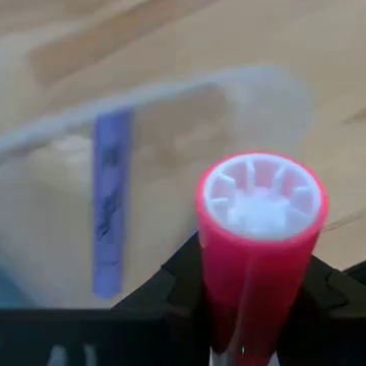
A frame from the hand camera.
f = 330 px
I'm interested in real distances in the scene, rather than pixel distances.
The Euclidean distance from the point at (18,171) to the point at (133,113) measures 7.2 centimetres.
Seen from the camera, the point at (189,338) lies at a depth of 4.6 centimetres.
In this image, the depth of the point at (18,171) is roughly 19.1 centimetres.
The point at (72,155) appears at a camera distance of 19.1 centimetres.
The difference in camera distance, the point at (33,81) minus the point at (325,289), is 10.9 centimetres.
